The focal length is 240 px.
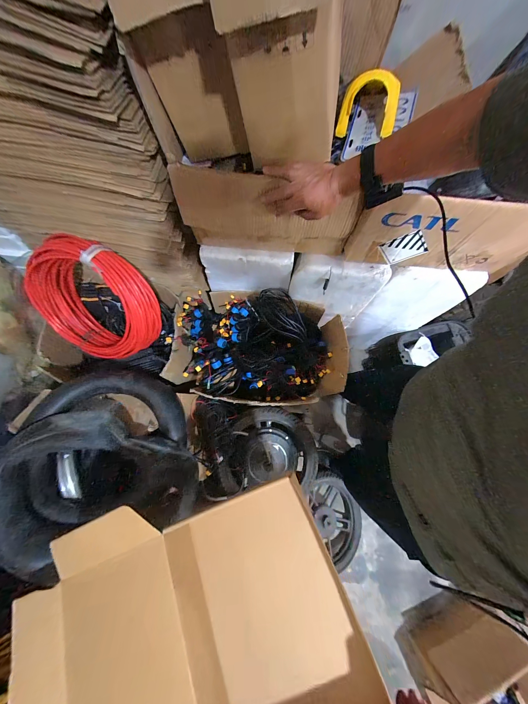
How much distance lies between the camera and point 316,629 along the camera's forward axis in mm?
492

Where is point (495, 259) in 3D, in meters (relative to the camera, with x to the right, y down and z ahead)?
(0.622, -0.249, 0.646)

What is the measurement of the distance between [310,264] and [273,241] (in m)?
0.136

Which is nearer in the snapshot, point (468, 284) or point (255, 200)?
point (255, 200)

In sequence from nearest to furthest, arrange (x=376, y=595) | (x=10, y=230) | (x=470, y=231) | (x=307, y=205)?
(x=307, y=205) < (x=470, y=231) < (x=10, y=230) < (x=376, y=595)

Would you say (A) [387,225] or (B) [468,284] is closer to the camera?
(A) [387,225]

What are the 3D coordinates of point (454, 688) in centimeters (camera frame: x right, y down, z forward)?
(58.3, 102.6, 73.5)

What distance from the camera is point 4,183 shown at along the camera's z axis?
55.6 cm

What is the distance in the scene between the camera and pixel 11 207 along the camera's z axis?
621 mm

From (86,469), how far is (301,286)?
85.2 centimetres

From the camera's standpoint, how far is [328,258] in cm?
71.2

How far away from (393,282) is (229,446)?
2.505 ft

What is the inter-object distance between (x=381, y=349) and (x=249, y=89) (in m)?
1.069

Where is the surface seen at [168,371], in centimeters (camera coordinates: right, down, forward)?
(-32.3, 6.5, 81.2)

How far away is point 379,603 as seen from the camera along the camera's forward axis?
3.222ft

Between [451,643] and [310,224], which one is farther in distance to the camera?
[451,643]

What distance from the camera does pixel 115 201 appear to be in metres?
0.565

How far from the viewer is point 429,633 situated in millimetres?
878

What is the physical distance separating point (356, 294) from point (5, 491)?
42.43 inches

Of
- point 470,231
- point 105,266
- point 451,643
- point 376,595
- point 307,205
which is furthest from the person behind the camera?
point 376,595

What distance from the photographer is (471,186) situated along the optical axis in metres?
0.477

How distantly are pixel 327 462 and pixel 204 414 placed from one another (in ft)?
2.028

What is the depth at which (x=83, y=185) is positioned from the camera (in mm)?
540
